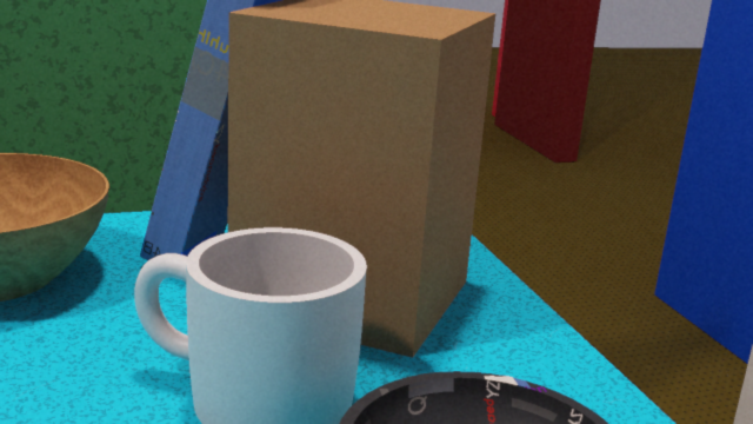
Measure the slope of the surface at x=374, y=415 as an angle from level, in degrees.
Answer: 74°
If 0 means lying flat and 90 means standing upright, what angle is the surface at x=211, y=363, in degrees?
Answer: 88°
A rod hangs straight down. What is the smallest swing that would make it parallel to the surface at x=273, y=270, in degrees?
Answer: 1°
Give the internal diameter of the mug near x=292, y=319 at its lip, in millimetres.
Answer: 62mm
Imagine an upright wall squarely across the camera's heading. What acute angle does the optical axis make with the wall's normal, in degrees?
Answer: 21°
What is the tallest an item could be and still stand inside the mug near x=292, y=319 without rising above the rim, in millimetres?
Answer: 56mm
